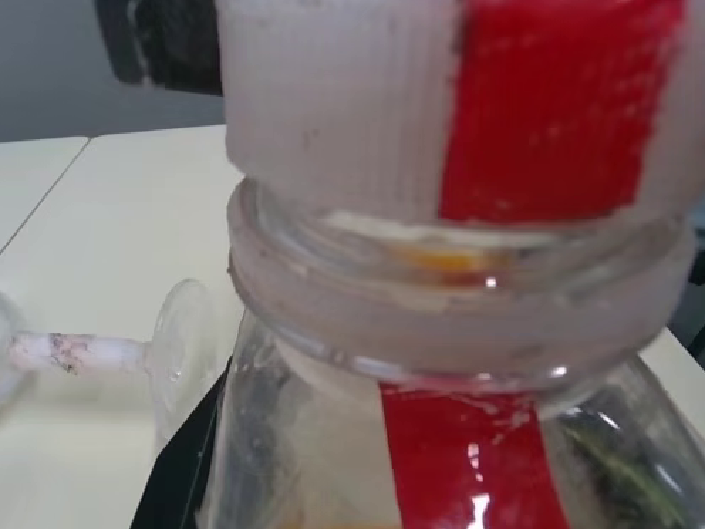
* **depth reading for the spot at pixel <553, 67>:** 0.107 metres
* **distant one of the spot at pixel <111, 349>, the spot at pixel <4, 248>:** the spot at pixel <4, 248>
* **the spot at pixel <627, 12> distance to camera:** 0.102 metres
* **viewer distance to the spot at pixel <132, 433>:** 0.244 metres
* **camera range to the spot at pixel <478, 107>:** 0.121 metres
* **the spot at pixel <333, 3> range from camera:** 0.100 metres
